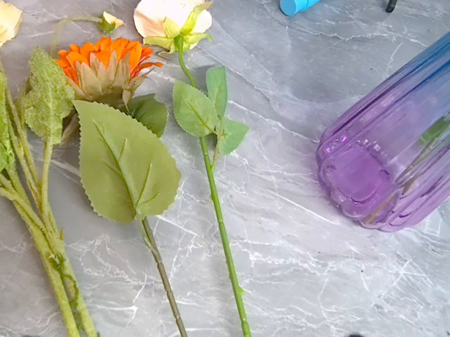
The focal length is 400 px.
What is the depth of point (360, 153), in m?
0.318
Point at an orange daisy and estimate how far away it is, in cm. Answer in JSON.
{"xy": [106, 69], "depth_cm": 30.0}
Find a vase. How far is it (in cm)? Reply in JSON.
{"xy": [413, 140], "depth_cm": 28.3}
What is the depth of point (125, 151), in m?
0.288
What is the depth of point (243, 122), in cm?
38.8
